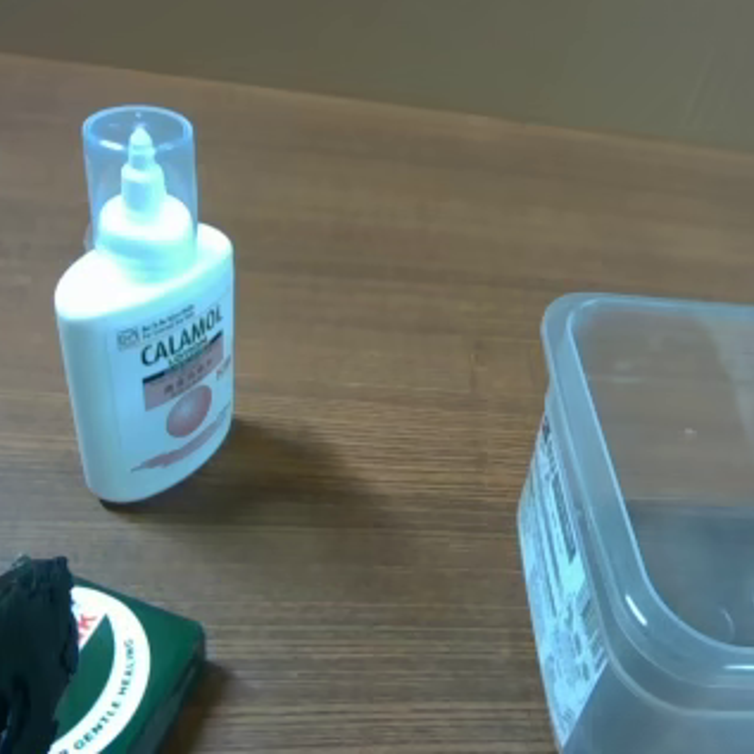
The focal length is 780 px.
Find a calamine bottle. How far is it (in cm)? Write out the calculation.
Location: (148, 338)
Opposite edges: (55, 304), (231, 304)
Apparent size = 231 - 55 = 176 px
Real size ≈ 5.4 cm
Depth = focal length × real size / apparent size = 780 × 5.4 / 176 = 23.9 cm
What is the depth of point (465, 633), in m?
0.262
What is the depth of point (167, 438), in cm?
26.8
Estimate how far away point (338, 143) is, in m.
0.526
